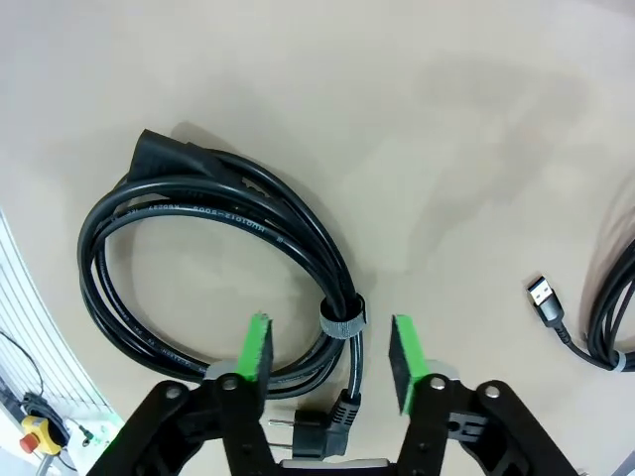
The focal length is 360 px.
Which lies at a shorter distance from the camera: the grey strap near x=344, y=326 or the spot at pixel x=576, y=355? Answer: The grey strap near x=344, y=326.
Report the depth value at the spot at pixel x=255, y=247. No need to be exact. Answer: 17 centimeters.
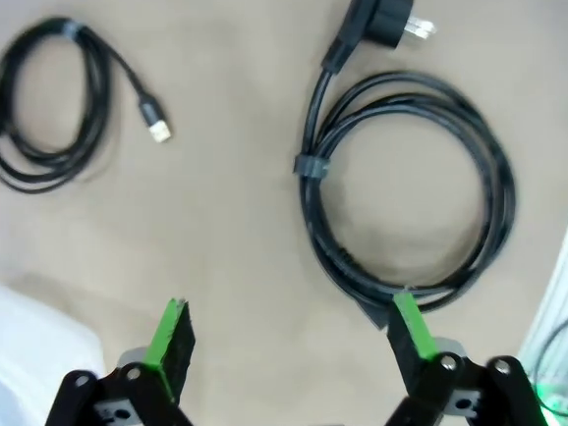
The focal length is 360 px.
Which lies at a shorter distance from the camera: the small connector near x=157, y=130 or the spot at pixel x=466, y=367? Answer: The spot at pixel x=466, y=367.
Report the depth value at the spot at pixel x=118, y=338. No need to be exact. Answer: 30 centimeters.
